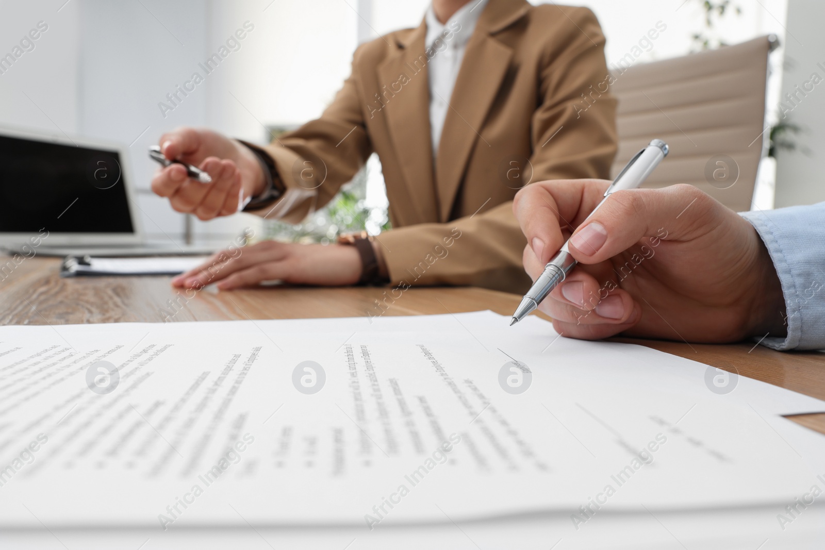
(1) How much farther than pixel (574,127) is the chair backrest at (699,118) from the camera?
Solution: Estimated 0.38 meters.
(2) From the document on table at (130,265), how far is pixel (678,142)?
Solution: 1.10 meters
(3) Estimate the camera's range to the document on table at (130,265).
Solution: 1.04 meters, roughly.
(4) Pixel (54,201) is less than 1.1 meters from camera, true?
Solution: Nope.
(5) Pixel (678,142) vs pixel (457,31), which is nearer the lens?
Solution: pixel (457,31)
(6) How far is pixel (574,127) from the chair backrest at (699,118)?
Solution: They're about 0.52 meters apart.
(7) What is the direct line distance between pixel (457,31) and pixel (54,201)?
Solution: Somewhere around 0.96 meters.
